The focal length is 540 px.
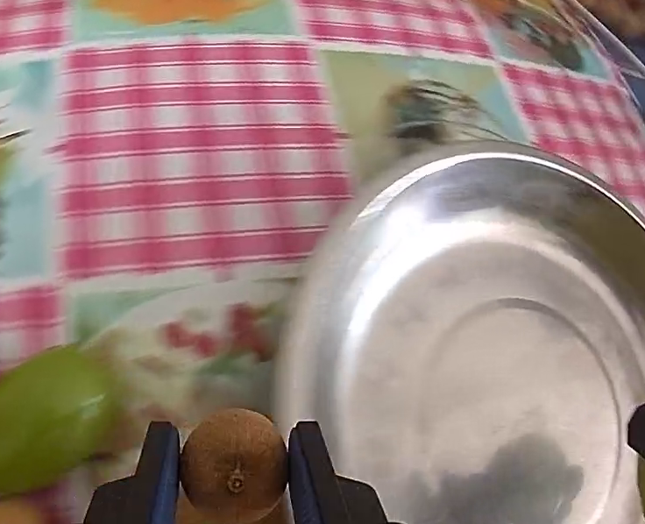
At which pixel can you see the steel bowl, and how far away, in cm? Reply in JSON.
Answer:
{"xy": [494, 260], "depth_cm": 23.8}

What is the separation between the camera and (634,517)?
20.5 centimetres

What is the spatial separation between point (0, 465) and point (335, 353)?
0.118 meters

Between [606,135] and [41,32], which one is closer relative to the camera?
[41,32]

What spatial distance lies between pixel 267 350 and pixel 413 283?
6.7cm

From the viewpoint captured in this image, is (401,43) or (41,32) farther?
(401,43)

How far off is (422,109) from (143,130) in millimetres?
141

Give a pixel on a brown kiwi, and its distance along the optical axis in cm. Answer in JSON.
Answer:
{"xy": [233, 477], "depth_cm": 10.7}

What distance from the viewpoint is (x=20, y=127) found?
0.669 ft

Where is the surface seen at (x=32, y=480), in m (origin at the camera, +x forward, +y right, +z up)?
(0.134, -0.085, -0.066)

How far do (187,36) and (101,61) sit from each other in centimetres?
4.6

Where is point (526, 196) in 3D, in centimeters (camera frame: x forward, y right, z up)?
(24.0, 9.7, 3.1)

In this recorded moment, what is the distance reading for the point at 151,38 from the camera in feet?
0.794

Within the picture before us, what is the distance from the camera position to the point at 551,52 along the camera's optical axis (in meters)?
0.336

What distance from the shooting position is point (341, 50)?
0.272 metres

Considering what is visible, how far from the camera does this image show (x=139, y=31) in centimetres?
24.3

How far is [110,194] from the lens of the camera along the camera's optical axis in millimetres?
203

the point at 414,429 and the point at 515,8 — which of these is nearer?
the point at 414,429

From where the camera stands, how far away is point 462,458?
0.642ft
